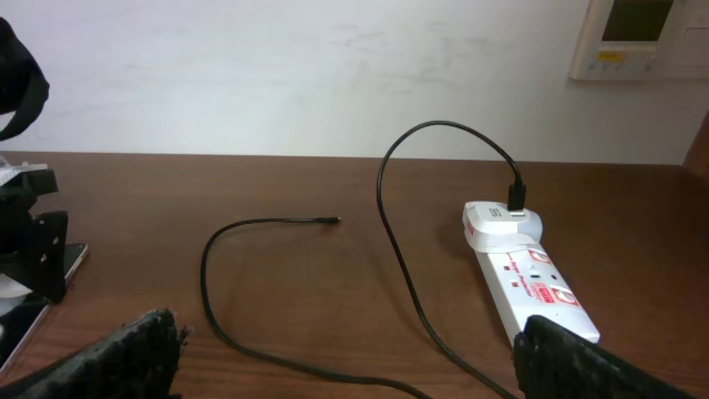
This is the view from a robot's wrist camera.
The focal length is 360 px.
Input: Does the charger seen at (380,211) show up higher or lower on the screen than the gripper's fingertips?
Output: higher
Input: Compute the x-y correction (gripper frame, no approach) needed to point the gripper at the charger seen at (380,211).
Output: 1.4 inches right and 5.6 inches down
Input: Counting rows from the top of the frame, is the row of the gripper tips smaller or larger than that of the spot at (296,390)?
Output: smaller
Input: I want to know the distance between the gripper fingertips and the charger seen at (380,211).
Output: 15.1 inches
